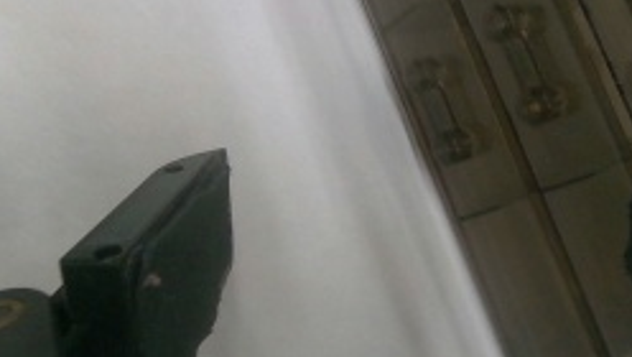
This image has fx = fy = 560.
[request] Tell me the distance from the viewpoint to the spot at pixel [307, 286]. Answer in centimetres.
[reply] 15.1
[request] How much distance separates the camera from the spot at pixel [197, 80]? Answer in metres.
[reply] 0.151
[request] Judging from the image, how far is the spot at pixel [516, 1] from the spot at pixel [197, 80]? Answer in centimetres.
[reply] 9.1
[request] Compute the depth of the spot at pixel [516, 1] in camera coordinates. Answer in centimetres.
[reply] 15.0
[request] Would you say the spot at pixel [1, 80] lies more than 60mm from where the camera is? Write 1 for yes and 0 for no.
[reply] 1
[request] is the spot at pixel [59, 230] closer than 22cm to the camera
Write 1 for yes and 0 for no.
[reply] 1
